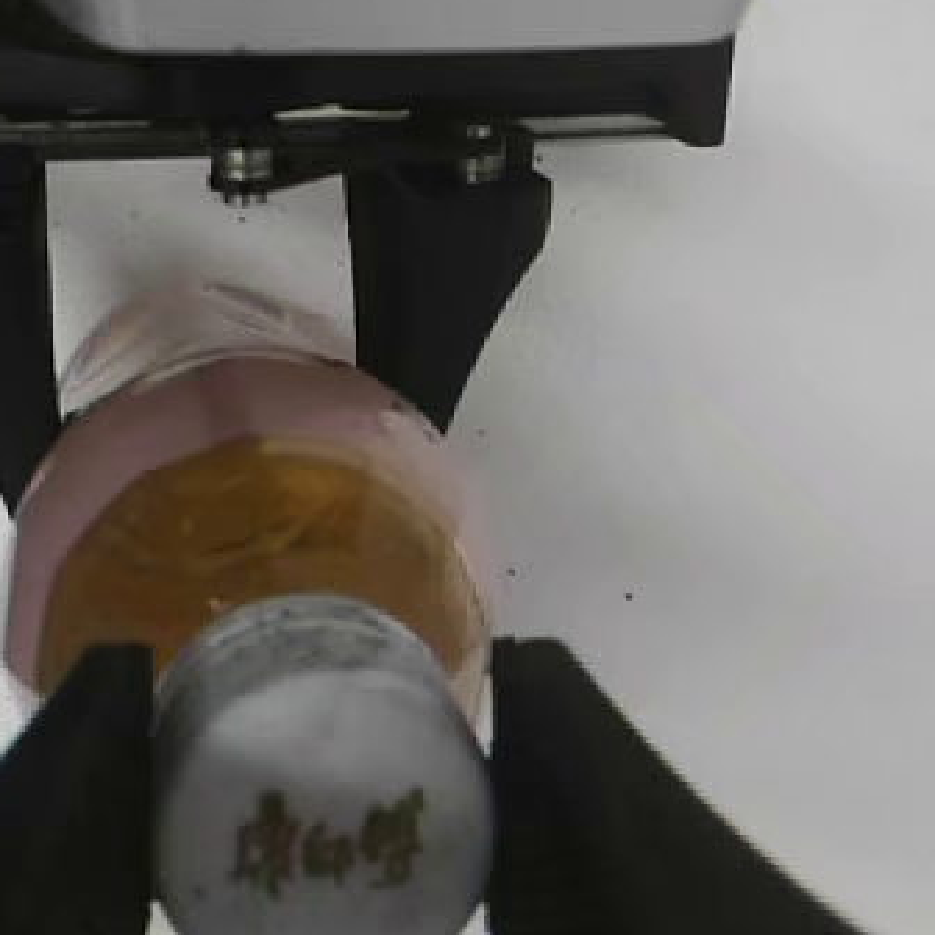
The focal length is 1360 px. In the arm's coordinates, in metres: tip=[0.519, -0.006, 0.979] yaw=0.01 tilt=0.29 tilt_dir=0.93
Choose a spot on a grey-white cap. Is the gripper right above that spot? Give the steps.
Grey-white cap: pixel (324, 827)
Where the gripper would land: (328, 749)
Offset right in the image: about -0.003 m
Offset up in the image: about 0.000 m
Image right, in the arm's axes = (cos(yaw), sin(yaw)) = (cos(0.01), sin(0.01)) = (1.000, 0.010)
Image up, in the arm's axes = (-sin(yaw), cos(yaw)) = (-0.010, 1.000)
Move = offset right * image right + offset up * image up = -0.003 * (1.000, 0.010) + 0.000 * (-0.010, 1.000) = (-0.003, 0.000) m
Goal = tip + move = (0.519, -0.006) + (-0.003, 0.000) = (0.516, -0.006) m
Distance to move = sqrt((-0.003)^2 + 0.000^2) = 0.003 m
Lined up (within 0.02 m)? 0.003 < 0.02, so yes
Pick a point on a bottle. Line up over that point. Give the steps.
Bottle: pixel (249, 530)
Where the gripper would land: (328, 749)
Offset right in the image: about -0.003 m
Offset up in the image: about 0.014 m
Image right, in the arm's axes = (cos(yaw), sin(yaw)) = (cos(0.01), sin(0.01)) = (1.000, 0.010)
Image up, in the arm's axes = (-sin(yaw), cos(yaw)) = (-0.010, 1.000)
Move = offset right * image right + offset up * image up = -0.003 * (1.000, 0.010) + 0.014 * (-0.010, 1.000) = (-0.003, 0.014) m
Goal = tip + move = (0.519, -0.006) + (-0.003, 0.014) = (0.516, 0.008) m
Distance to move = sqrt((-0.003)^2 + 0.014^2) = 0.014 m
Already lined up (within 0.02 m)? 0.014 < 0.02, so yes
